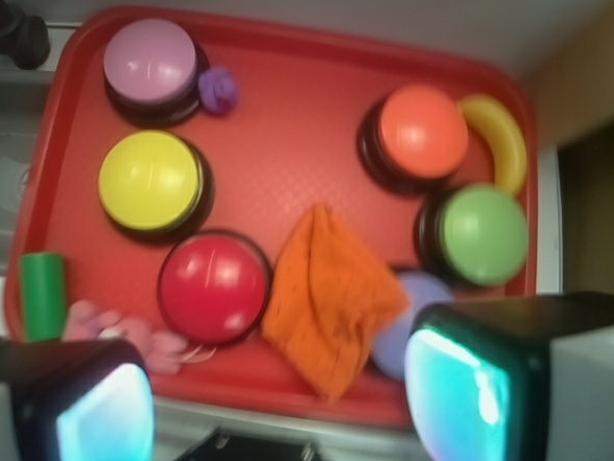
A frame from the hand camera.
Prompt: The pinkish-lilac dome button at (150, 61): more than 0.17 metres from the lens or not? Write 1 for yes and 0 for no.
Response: 1

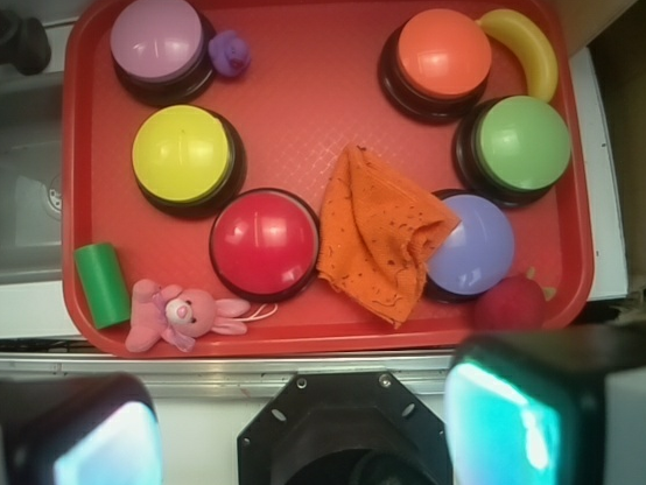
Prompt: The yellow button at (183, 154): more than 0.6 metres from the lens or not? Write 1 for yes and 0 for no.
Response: 0

